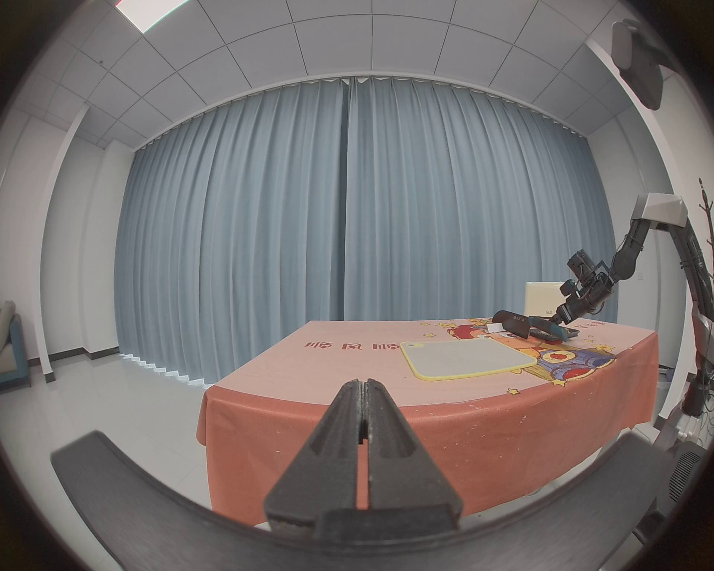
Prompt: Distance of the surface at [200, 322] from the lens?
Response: ~1.31 metres.

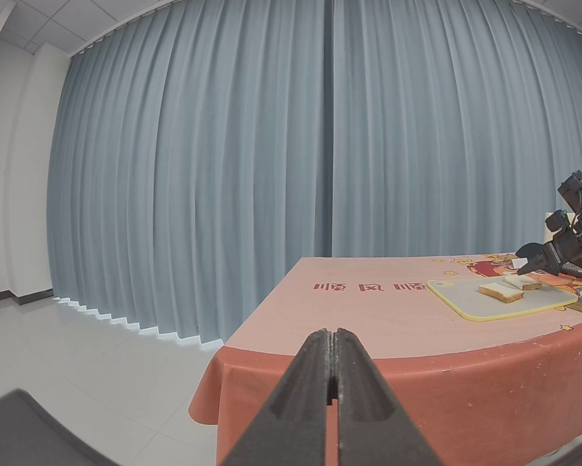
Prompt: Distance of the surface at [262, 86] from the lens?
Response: ~1.28 metres.

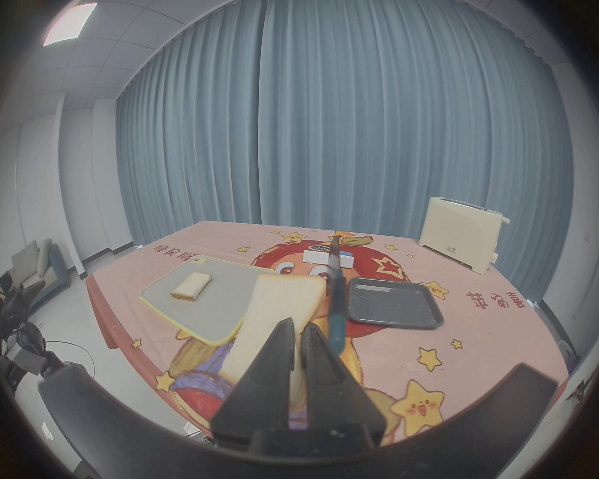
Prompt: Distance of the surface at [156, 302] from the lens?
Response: ~0.24 metres.

